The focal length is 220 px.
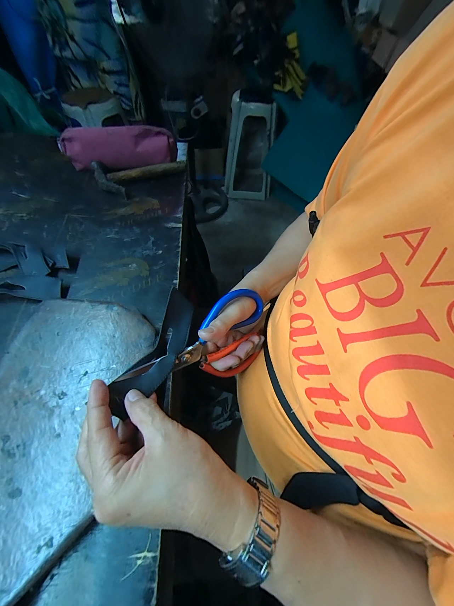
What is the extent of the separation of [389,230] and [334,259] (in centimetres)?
4.3

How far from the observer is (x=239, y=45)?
3.604 feet

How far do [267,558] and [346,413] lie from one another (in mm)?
103

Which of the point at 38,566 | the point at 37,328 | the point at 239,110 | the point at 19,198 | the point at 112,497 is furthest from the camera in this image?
the point at 239,110

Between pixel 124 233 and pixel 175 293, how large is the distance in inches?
8.36

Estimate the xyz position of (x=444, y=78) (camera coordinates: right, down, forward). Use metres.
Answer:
(0.145, -0.150, 0.148)

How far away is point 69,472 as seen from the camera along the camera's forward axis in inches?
7.85

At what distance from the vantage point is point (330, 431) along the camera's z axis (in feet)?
0.563

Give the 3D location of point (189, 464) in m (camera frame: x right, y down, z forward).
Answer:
(-0.026, 0.111, 0.152)

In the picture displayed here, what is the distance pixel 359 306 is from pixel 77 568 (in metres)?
0.310

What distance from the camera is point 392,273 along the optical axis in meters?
0.158

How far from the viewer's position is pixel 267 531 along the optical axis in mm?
148

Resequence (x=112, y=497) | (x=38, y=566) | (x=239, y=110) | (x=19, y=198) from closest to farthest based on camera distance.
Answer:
(x=112, y=497) < (x=38, y=566) < (x=19, y=198) < (x=239, y=110)

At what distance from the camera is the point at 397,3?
2.961ft

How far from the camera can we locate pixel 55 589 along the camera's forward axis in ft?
0.575

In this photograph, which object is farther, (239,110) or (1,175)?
(239,110)

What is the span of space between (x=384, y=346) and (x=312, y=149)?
5.313ft

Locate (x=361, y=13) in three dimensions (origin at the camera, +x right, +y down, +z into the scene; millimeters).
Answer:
(713, -1532, 1179)

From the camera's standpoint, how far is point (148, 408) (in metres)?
0.181

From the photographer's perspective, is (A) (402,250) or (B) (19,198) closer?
(A) (402,250)

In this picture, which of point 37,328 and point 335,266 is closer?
point 335,266

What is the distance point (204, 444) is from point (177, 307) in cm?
14.2

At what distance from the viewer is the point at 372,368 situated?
149 millimetres
